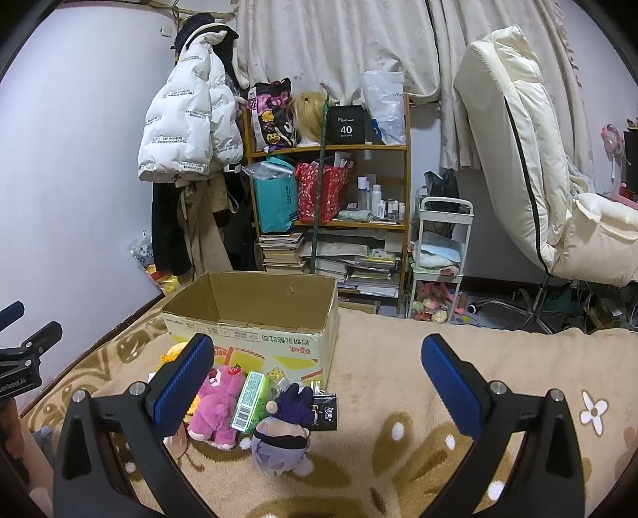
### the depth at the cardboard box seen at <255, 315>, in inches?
about 17.5 in

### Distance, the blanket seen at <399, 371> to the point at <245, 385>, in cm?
about 22.6 cm

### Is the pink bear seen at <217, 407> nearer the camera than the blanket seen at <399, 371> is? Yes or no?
yes

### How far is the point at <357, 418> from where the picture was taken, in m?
about 0.270 m

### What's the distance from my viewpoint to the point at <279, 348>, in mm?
about 285 mm

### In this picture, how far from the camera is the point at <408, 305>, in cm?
about 106.0 cm

